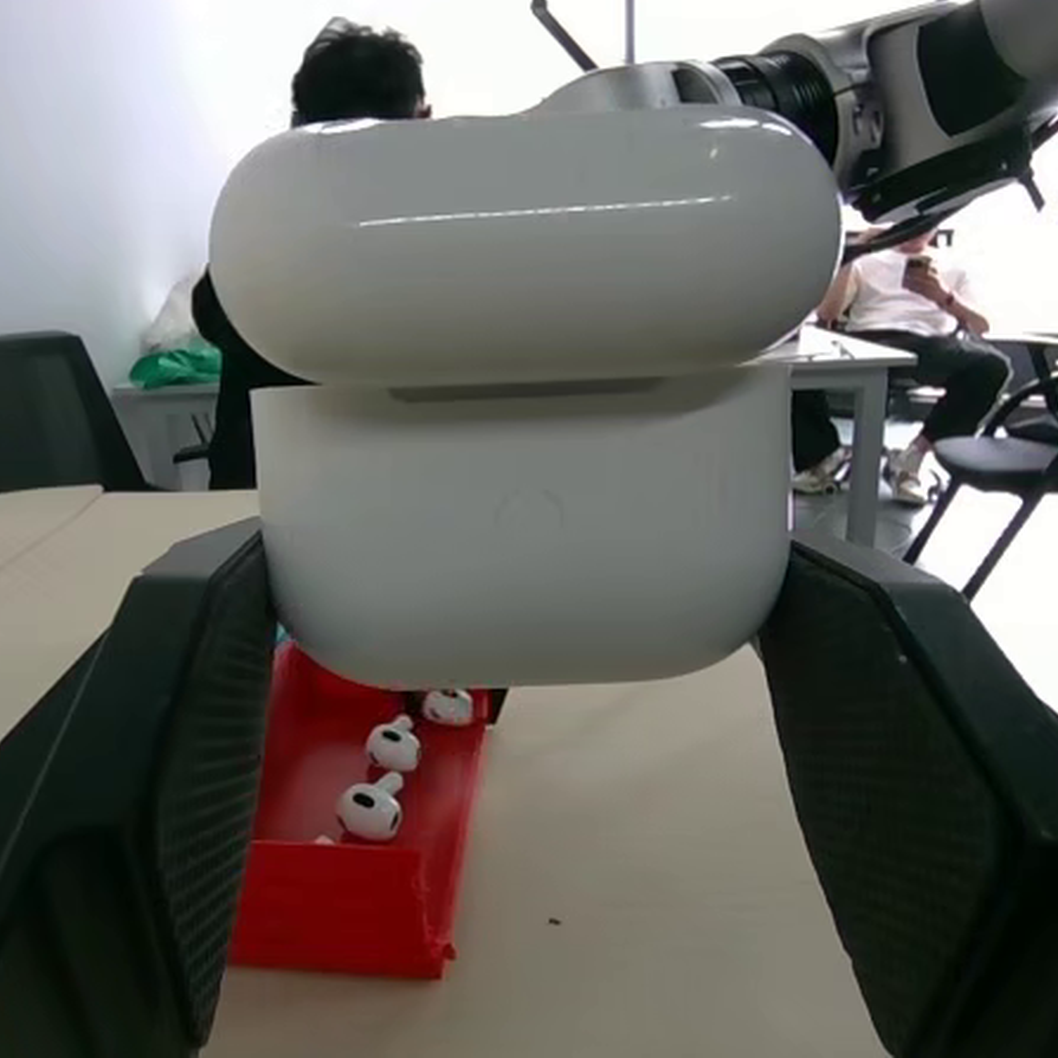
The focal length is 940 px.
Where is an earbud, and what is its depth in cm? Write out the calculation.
Pixel: (368, 808)
Edge pixels: (339, 804), (401, 808)
Span in the image = sqrt((401 - 339)^2 + (808 - 804)^2) = 62 px
Actual span: about 1.9 cm
Depth = focal length * actual span / span in the image = 940 * 1.9 / 62 = 28.8 cm
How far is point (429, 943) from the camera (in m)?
0.246
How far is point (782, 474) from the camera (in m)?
0.088
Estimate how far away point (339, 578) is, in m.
0.088
